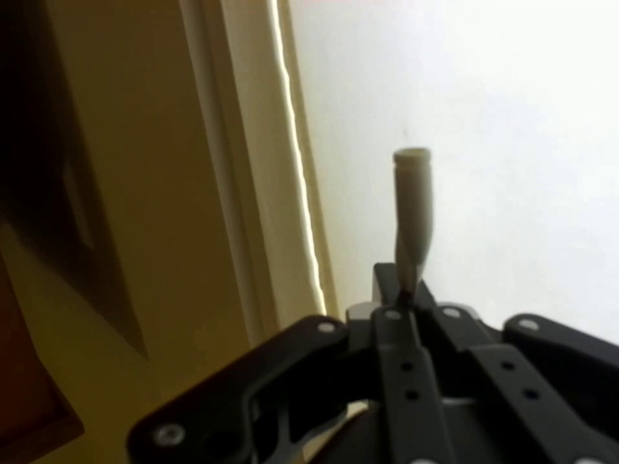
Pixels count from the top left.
Can you tell me whether the point at <63, 427> or the point at <252, 306> is closer to the camera?
A. the point at <252, 306>
B. the point at <63, 427>
A
distance camera the point at <12, 368>
A. 599 mm
B. 124 mm
C. 210 mm
D. 355 mm
D
I'm checking: the point at <70, 224> further than 200 mm from the camera?
A. No
B. Yes
B
So how far is the point at <252, 306> from the point at <12, 368>?
A. 492 mm
B. 256 mm
C. 70 mm
D. 134 mm
B
I need to know if the point at <62, 84> is closer than 800 mm to the camera.
A. No
B. Yes
B
